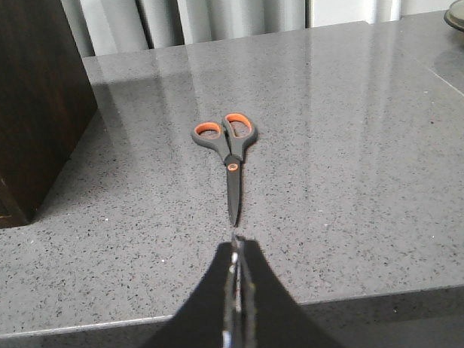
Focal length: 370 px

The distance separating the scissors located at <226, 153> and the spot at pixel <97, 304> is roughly 7.8 inches.
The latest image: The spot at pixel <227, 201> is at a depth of 13.8 inches.
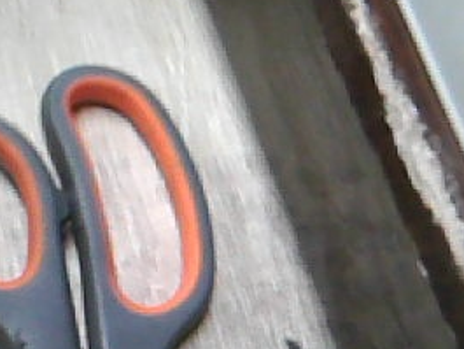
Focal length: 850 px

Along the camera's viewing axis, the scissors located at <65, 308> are 7.5 inches out.
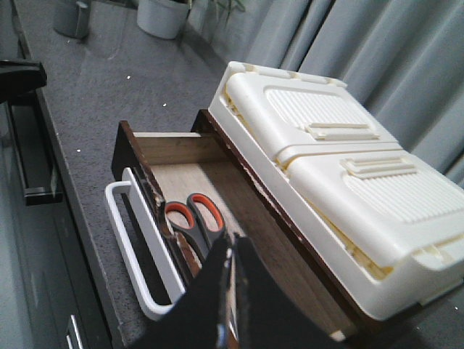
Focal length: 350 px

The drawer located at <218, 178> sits 20.3 inches from the camera.
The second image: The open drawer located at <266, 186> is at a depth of 9.2 inches.
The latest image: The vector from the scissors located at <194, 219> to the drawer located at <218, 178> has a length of 4.1 inches.
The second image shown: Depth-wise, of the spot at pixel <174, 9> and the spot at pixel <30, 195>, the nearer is the spot at pixel <30, 195>.
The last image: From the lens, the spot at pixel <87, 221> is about 20.1 inches away.
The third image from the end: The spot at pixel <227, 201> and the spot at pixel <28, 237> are 7.3 inches apart.
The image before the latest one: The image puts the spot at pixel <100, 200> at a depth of 8.1 inches.
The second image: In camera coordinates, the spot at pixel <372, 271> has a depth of 9.2 inches.
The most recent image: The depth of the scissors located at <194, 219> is 16.7 inches.
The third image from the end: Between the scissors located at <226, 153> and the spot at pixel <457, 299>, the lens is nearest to the spot at pixel <457, 299>.
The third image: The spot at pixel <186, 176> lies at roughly 19.4 inches from the camera.
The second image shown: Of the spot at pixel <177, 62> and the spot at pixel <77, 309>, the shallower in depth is the spot at pixel <77, 309>.
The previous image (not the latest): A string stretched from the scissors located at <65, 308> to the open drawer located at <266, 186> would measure 2.7 inches.
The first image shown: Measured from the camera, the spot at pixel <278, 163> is 15.6 inches away.
